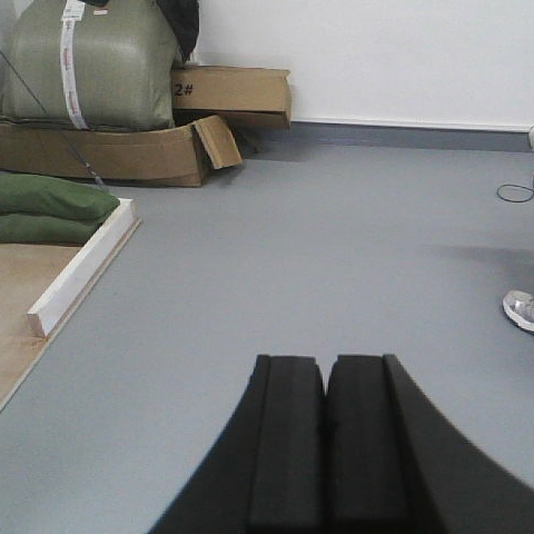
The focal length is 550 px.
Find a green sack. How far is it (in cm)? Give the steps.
Location: (6, 194)
Opposite edges: (43, 213), (45, 177)
Apparent size = sqrt((45 - 43)^2 + (213 - 177)^2) = 36 px
Actual size ≈ 12.4 cm
Depth = focal length * actual size / apparent size = 550 * 12.4 / 36 = 189.4 cm
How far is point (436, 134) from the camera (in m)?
2.68
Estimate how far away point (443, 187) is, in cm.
235.9
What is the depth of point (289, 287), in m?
1.71
